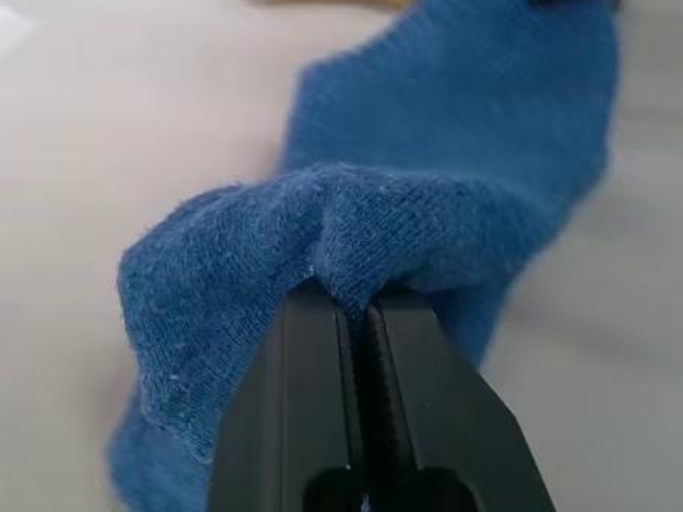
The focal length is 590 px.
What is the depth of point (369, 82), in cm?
17.4
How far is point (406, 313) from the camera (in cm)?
8.1
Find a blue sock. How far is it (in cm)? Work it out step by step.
Location: (446, 148)
Endpoints: (119, 493), (602, 1)
Apparent size = √((602 - 119)² + (493 - 1)²) = 689 px
True size ≈ 17.5 cm
Distance = focal length · true size / apparent size = 590 · 17.5 / 689 = 15.0 cm
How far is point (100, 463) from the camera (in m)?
0.135
